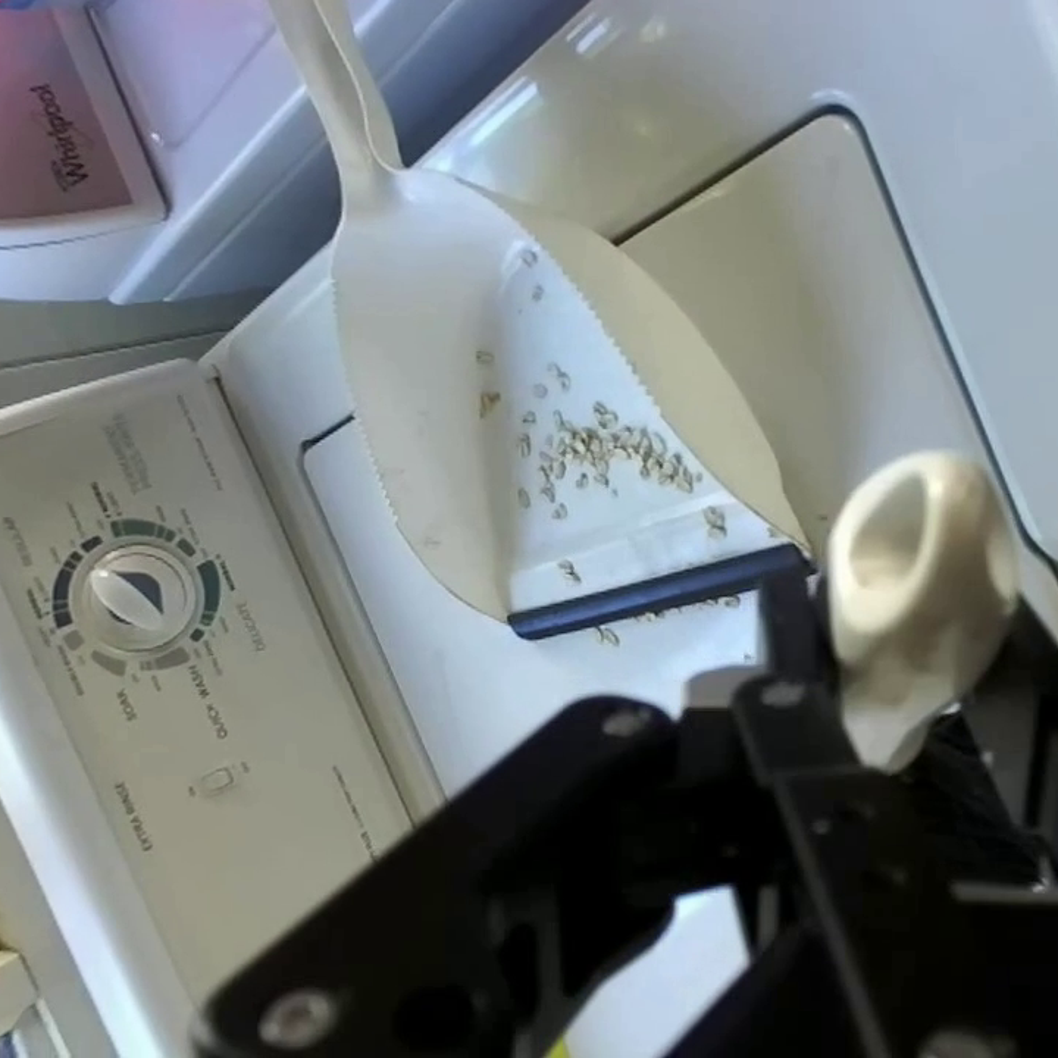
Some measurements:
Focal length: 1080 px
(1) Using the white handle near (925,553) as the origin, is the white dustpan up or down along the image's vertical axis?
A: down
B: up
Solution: B
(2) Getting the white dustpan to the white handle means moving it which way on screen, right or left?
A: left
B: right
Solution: B
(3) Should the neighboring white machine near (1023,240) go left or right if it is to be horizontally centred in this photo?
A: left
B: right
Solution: A
